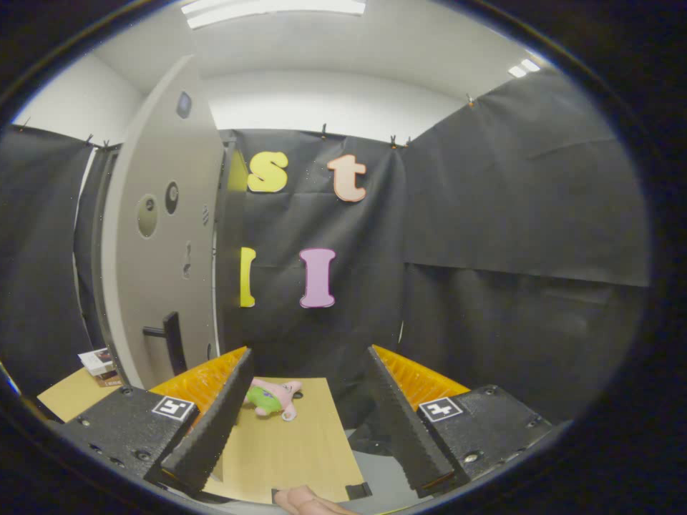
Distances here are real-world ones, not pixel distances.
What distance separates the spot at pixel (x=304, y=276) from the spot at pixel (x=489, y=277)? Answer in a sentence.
The 3D distance between the spot at pixel (x=304, y=276) and the spot at pixel (x=489, y=277) comes to 79.9cm.
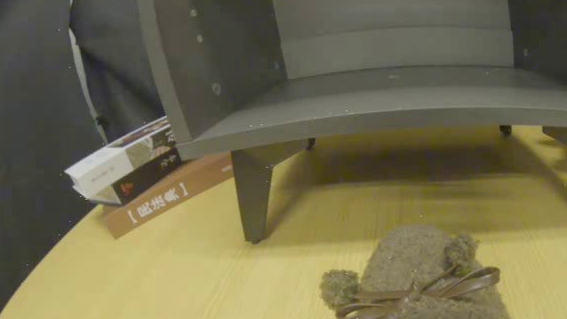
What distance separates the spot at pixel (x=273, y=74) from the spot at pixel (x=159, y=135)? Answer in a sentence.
The 3D distance between the spot at pixel (x=273, y=74) and the spot at pixel (x=159, y=135) comes to 18.8cm.
